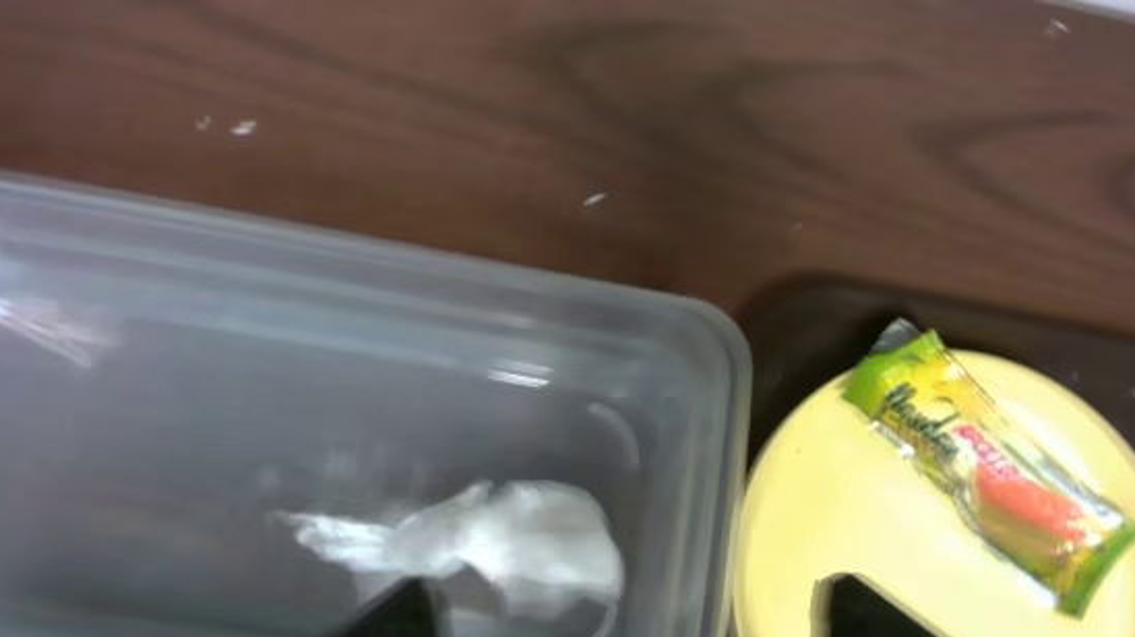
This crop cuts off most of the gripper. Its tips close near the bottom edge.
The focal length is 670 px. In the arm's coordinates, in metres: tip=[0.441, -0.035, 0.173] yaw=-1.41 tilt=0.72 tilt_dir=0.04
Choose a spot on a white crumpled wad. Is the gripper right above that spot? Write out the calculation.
White crumpled wad: at (509, 549)
Spot straight below the gripper: (575, 571)
Offset right in the picture ≈ -0.025 m
Offset up in the picture ≈ 0.008 m
Picture right, in the arm's axes = (cos(yaw), sin(yaw)) = (cos(-1.41), sin(-1.41)) = (0.160, -0.987)
Picture up, in the arm's axes = (-sin(yaw), cos(yaw)) = (0.987, 0.160)
Move = offset right · picture right + offset up · picture up = -0.025 · (0.160, -0.987) + 0.008 · (0.987, 0.160) = (0.004, 0.026) m
Goal = tip + move = (0.441, -0.035) + (0.004, 0.026) = (0.445, -0.009) m
Distance to move = √(0.004² + 0.026²) = 0.026 m
Lined up (within 0.02 m)? 0.026 ≥ 0.02, so no
